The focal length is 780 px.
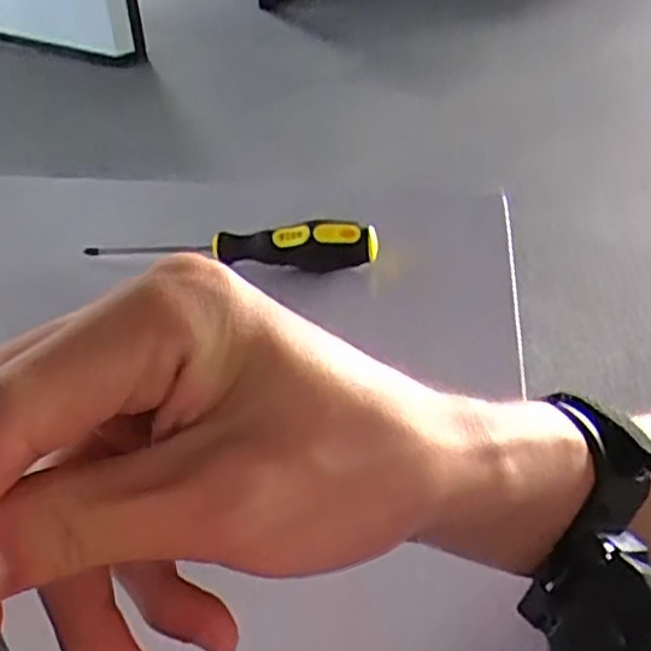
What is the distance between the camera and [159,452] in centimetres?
15.6

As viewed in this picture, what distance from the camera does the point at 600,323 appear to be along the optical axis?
5.959 feet

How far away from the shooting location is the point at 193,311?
0.15m

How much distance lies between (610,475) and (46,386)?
0.595 feet

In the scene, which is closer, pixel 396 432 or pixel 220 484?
pixel 220 484

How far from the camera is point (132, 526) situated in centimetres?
14.8

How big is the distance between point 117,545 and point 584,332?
1.75 m

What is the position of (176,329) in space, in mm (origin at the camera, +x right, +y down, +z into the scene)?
(-29, 1, 150)

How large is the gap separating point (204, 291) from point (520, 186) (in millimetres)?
1873

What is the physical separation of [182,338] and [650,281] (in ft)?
6.55

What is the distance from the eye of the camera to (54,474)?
14.8 centimetres

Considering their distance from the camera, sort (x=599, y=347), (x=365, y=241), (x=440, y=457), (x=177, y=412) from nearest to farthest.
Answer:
(x=177, y=412)
(x=440, y=457)
(x=365, y=241)
(x=599, y=347)

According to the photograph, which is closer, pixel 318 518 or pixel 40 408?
pixel 40 408

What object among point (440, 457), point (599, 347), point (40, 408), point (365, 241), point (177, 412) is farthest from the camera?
point (599, 347)

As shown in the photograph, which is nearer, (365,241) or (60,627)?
(60,627)

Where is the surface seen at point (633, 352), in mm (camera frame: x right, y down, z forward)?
(642, 57, 1627)

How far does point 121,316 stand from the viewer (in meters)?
0.15

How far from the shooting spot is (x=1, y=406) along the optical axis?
13.5cm

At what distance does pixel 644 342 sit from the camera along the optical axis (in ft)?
5.41

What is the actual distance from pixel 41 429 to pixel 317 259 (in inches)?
15.33

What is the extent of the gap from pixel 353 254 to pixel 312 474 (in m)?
0.37

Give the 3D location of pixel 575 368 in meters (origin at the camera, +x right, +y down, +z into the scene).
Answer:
(0.556, 0.095, 1.735)

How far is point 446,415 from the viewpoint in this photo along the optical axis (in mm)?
199
